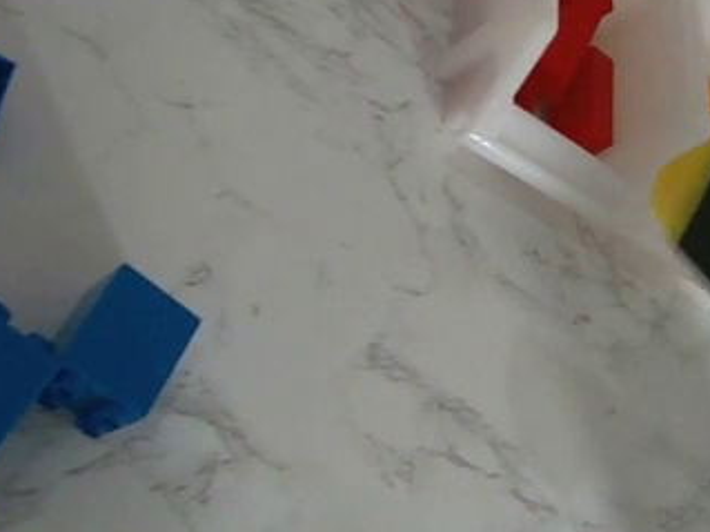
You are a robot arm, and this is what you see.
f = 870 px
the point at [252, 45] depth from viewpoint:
0.38 meters
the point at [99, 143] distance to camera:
0.32 meters
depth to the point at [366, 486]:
0.35 meters
